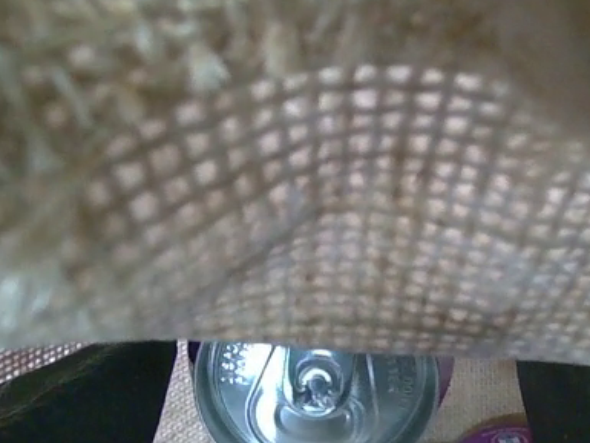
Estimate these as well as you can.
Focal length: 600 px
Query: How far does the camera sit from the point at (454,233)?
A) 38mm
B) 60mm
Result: B
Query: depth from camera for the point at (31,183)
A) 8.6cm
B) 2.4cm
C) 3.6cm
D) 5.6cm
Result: D
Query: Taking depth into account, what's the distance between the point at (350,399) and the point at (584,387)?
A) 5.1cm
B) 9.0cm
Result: A
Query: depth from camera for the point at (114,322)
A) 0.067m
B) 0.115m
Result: A
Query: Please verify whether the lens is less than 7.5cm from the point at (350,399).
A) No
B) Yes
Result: A
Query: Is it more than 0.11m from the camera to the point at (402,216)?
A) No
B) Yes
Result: A
